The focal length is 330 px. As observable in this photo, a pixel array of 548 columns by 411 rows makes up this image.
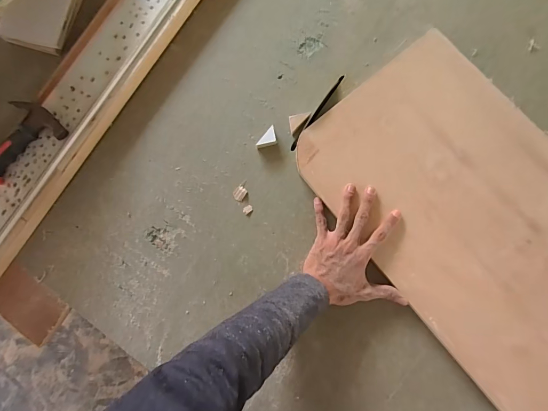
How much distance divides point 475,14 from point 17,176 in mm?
846

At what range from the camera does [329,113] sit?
552mm

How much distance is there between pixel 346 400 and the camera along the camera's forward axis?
51.5 centimetres

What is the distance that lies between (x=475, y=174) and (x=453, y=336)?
0.813ft

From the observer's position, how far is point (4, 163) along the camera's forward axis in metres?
0.54

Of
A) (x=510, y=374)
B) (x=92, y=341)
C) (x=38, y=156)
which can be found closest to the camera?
(x=510, y=374)

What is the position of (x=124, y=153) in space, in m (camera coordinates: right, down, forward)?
(-0.272, -0.093, 0.578)

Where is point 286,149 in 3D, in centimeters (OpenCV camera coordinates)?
(1.9, -9.6, 57.1)

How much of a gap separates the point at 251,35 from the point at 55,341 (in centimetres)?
136.6

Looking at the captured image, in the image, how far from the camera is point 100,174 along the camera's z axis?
0.57 m

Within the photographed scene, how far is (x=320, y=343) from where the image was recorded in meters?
0.53

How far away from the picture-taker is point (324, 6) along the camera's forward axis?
60.3 cm

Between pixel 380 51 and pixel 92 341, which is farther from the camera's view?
pixel 92 341

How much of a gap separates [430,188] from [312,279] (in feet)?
0.79

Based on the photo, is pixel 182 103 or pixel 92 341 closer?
pixel 182 103

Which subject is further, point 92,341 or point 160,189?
point 92,341

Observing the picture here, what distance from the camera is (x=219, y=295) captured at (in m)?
0.55

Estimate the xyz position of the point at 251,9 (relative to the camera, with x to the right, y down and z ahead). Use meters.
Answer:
(-0.045, -0.362, 0.609)

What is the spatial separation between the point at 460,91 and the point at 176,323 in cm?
58.9

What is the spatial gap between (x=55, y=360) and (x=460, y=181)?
1.52 meters

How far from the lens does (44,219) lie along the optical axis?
56.6 cm

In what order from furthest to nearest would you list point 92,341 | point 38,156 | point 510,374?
point 92,341, point 38,156, point 510,374

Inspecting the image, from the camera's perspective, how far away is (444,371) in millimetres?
511
